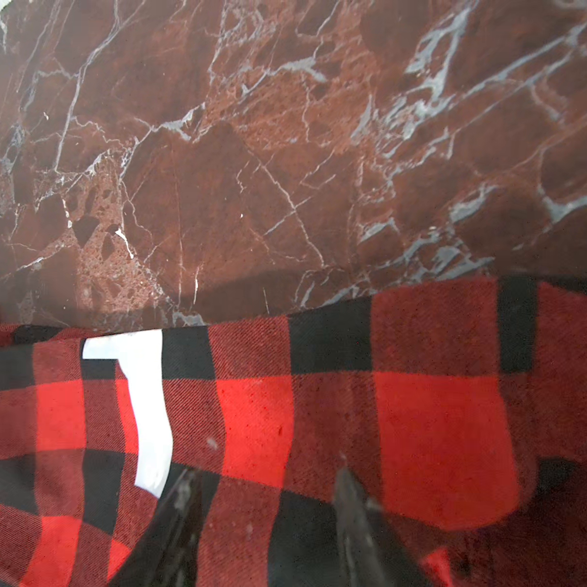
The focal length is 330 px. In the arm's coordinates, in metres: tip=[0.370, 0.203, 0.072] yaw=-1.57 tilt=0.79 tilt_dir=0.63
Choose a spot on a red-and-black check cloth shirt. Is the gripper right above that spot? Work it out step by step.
Red-and-black check cloth shirt: at (372, 386)
Where the gripper would land: (309, 451)
Error right in the image: about 0.025 m
Error up in the image: about 0.023 m
Image right, in the arm's axes = (cos(yaw), sin(yaw)) = (cos(-1.57), sin(-1.57)) = (0.001, -1.000)
Image up, in the arm's axes = (-sin(yaw), cos(yaw)) = (1.000, 0.001)
Move = error right * image right + error up * image up = 0.025 * (0.001, -1.000) + 0.023 * (1.000, 0.001) = (0.023, -0.025) m
Goal = tip + move = (0.370, 0.203) + (0.023, -0.025) = (0.393, 0.178) m
Distance to move = sqrt(0.023^2 + (-0.025)^2) = 0.034 m
Lined up (within 0.02 m)? 0.034 >= 0.02, so no
